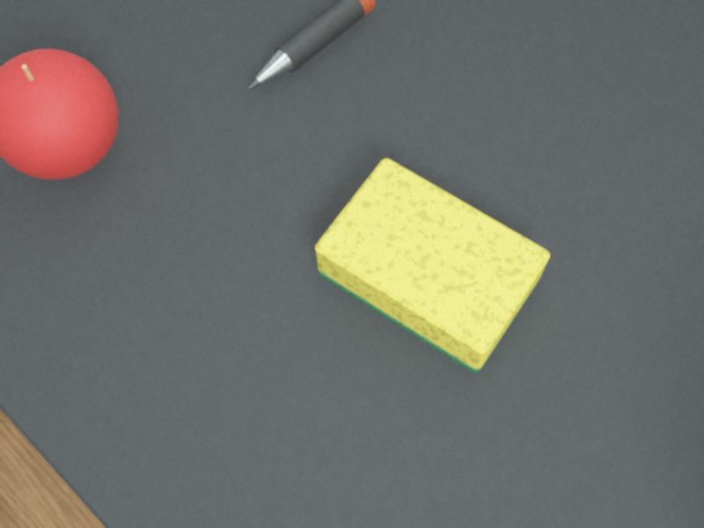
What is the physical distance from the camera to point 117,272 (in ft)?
1.56

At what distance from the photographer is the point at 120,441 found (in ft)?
1.43

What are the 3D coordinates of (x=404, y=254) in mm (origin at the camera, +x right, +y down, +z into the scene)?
(26, -5, 440)

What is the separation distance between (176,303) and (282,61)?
0.16 metres

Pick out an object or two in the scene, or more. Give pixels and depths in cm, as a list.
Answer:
- marker (312, 39): 51.9 cm

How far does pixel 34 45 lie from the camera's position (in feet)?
1.77

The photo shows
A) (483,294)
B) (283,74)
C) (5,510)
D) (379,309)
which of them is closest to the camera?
(483,294)

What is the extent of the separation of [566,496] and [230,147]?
0.26 metres

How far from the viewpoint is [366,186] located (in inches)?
17.99

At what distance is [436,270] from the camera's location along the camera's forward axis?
17.18 inches

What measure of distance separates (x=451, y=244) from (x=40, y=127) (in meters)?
0.22

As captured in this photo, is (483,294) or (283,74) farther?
(283,74)

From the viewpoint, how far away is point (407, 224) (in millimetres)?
447

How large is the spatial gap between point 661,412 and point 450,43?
0.819ft

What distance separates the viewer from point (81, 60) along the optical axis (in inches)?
18.49

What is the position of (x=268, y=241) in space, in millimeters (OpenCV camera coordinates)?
(-46, -12, 482)

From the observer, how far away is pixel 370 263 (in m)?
0.44

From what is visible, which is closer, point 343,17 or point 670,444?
point 670,444
